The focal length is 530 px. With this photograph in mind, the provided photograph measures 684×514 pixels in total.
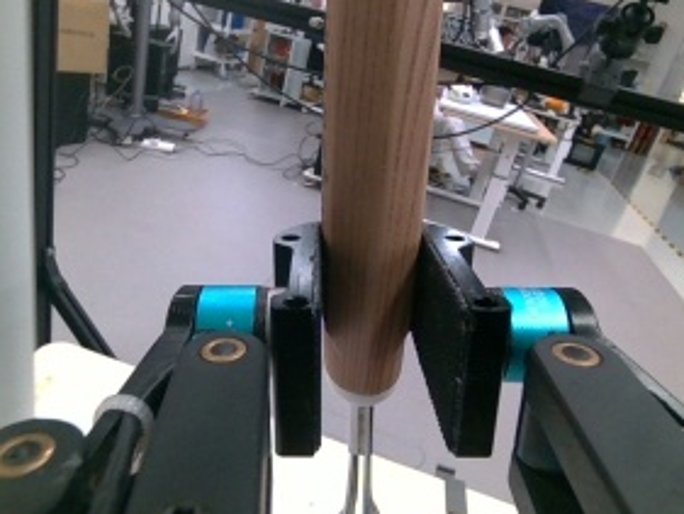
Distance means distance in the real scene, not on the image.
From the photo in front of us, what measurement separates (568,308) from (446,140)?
3641 millimetres

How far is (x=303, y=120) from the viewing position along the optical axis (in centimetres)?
447.4

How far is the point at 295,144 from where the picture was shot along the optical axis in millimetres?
3751

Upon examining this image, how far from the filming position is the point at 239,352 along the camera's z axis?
0.070 m

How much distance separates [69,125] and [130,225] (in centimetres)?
101.3

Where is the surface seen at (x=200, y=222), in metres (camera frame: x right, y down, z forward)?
(-0.625, -0.151, 2.307)

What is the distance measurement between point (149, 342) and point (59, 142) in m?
1.705

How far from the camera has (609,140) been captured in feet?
19.183

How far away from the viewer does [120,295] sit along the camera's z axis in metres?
1.698

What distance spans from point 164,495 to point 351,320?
5.8 cm

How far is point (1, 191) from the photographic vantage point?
89 millimetres

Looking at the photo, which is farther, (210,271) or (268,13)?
(210,271)

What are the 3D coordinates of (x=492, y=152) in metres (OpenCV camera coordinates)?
(0.891, -0.622, 3.161)

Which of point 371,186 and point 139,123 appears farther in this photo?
point 139,123

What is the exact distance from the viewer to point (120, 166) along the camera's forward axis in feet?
8.664

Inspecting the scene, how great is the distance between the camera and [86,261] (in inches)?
71.42

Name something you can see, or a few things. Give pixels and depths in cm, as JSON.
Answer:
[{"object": "handle", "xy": [383, 174], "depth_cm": 9.0}]

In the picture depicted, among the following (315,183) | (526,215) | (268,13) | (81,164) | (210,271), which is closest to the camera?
(268,13)
